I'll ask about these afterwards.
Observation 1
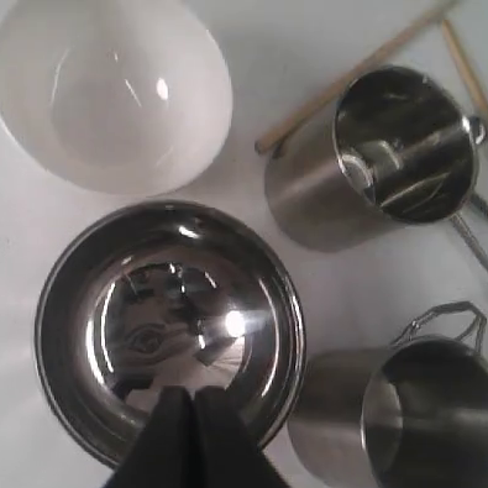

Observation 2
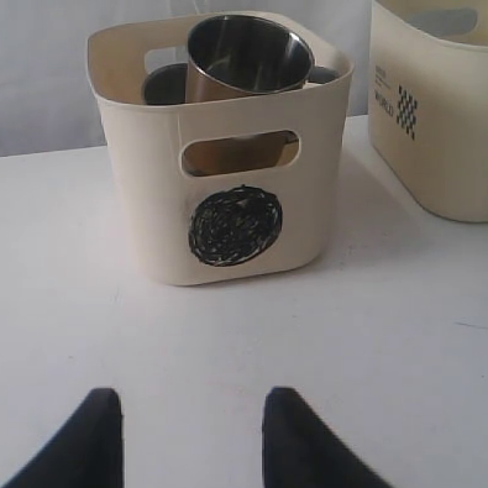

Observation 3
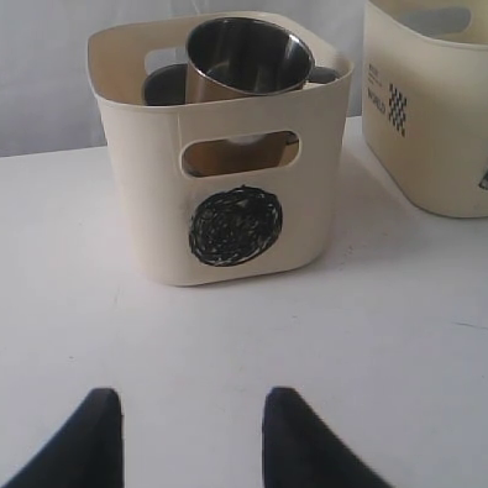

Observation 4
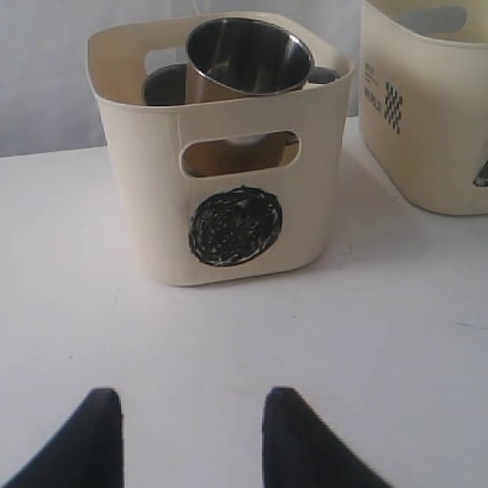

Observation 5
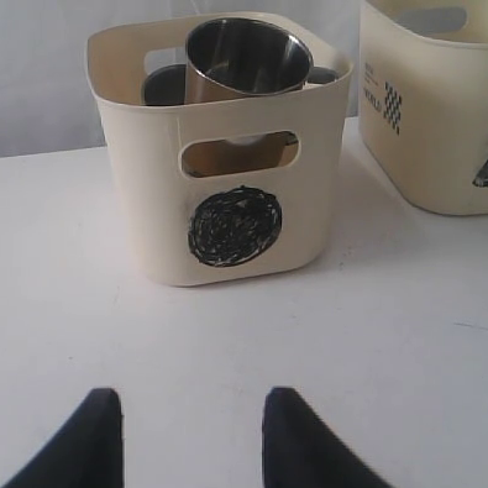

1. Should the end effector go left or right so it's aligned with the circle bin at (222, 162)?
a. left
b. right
b
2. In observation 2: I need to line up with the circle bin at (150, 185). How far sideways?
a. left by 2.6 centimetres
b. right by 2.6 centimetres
a
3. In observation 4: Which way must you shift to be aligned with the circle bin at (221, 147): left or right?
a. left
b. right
b
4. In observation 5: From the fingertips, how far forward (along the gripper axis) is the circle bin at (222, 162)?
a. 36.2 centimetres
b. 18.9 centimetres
a
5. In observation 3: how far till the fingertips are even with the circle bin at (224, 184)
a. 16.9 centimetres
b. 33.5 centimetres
b
